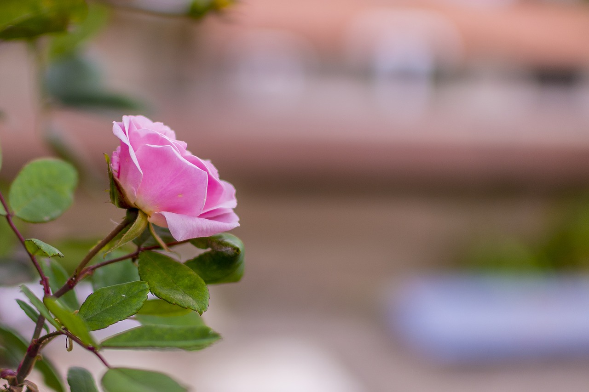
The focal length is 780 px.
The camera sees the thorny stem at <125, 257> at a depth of 33.6 centimetres.
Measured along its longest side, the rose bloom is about 6.2 centimetres.
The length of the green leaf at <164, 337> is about 5.0 centimetres.
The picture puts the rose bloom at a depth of 31.6 centimetres.
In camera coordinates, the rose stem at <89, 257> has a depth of 32.9 centimetres.
